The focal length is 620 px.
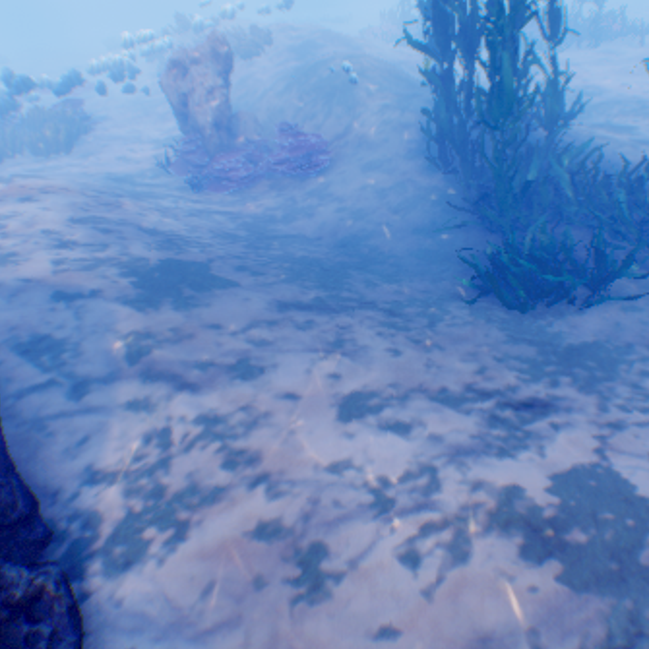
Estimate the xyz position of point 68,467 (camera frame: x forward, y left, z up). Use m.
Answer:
(4.98, 1.87, -1.03)

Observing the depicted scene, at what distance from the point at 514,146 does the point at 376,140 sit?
3.83 metres

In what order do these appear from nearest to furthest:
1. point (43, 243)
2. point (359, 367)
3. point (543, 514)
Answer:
1. point (543, 514)
2. point (359, 367)
3. point (43, 243)

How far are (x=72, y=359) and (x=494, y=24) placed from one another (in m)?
6.38

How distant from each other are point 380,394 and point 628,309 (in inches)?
153

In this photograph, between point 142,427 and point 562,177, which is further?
point 562,177

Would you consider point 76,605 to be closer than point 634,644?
No

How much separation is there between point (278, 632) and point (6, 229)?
6.52m

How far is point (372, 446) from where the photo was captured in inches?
189

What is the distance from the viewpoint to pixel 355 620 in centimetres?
361

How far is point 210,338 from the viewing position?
626 cm

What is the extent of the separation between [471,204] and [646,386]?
500 centimetres

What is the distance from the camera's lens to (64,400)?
5.50 m

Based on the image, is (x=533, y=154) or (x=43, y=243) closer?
(x=43, y=243)

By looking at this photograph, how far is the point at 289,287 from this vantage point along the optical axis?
25.1 feet

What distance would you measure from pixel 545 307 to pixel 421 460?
3.79 meters

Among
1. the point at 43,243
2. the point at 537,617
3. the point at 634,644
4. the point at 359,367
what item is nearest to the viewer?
the point at 634,644

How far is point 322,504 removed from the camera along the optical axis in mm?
4352

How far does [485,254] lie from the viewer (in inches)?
350

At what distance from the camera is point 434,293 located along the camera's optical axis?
7930 mm

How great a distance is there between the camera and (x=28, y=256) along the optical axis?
24.2 feet

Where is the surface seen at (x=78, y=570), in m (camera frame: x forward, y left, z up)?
(4.32, 1.53, -1.53)

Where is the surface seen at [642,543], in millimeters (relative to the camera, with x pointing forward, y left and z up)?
(3627, -1871, -1265)
